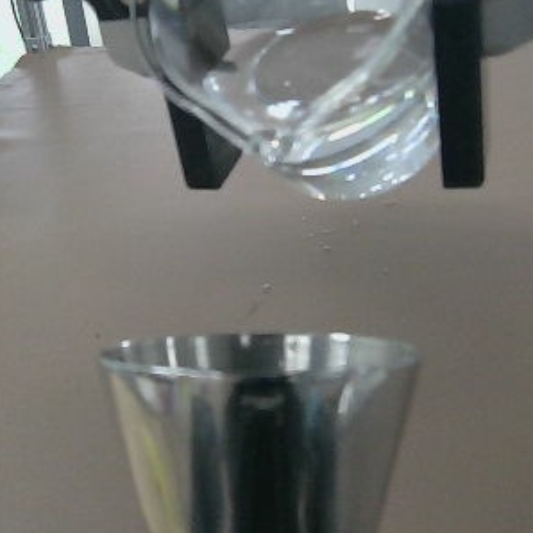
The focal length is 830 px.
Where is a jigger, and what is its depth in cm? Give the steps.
Location: (262, 439)
Endpoints: (135, 484), (387, 484)
Span in the image = 387 - 135 = 252 px
Actual span ≈ 3.4 cm
Depth = focal length * actual span / span in the image = 830 * 3.4 / 252 = 11.2 cm
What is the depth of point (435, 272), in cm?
53.5
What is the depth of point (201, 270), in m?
0.584
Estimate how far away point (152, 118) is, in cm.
90.8
